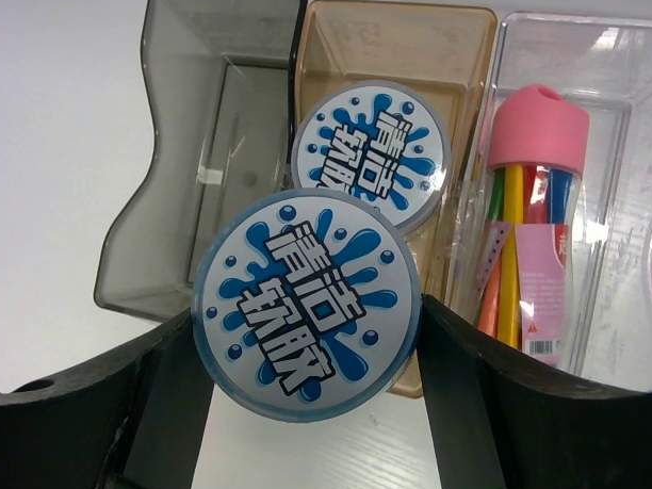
i need the depth for the matching disc at column 369, row 151 -> 0.170 metres
Please tell me the depth of the amber-brown translucent bin at column 342, row 23 as seen from the camera. -> 0.189 metres
Is the round blue-and-white printed disc at column 307, row 300 set back farther from the camera than point column 137, row 329? (yes/no) -> No
What's the depth to point column 619, row 237? -> 0.210 metres
Quick one: depth of point column 173, row 306? -> 0.216 metres
How far away does point column 413, row 222 sit from the point where this was shot? -> 0.165 metres
Give the depth of point column 354, row 140 relative to the camera. -> 0.172 metres
